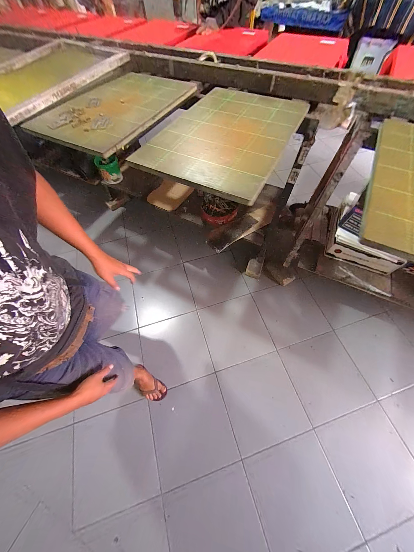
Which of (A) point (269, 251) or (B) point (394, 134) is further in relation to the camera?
(A) point (269, 251)

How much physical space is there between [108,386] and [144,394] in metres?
0.580

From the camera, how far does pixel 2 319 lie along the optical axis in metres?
0.267

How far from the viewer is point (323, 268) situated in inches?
45.42

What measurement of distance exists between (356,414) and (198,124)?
1.553 meters

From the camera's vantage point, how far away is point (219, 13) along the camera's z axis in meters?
1.212

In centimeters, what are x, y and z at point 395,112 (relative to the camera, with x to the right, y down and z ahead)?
(67.6, -58.6, 67.4)

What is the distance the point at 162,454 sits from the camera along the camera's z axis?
971 mm

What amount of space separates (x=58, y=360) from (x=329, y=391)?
1284 millimetres

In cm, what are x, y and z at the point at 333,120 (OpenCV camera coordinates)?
(52.7, -64.9, 78.2)

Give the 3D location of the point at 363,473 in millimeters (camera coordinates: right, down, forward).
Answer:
(737, 928, 883)

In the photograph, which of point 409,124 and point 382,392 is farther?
point 382,392

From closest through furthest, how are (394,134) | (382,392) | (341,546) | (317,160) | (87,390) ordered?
(87,390) → (394,134) → (341,546) → (382,392) → (317,160)

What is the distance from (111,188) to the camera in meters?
1.568

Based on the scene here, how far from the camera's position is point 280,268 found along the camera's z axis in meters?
1.348

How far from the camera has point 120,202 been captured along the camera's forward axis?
5.348 feet

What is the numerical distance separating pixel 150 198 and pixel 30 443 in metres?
1.643

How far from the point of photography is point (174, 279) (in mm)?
1421

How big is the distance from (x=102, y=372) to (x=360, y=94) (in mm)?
1255

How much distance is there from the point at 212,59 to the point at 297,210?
3.770 ft

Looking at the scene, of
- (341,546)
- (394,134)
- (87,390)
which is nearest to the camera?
(87,390)

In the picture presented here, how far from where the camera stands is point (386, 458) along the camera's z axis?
881 mm

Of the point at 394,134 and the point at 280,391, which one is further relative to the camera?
the point at 280,391
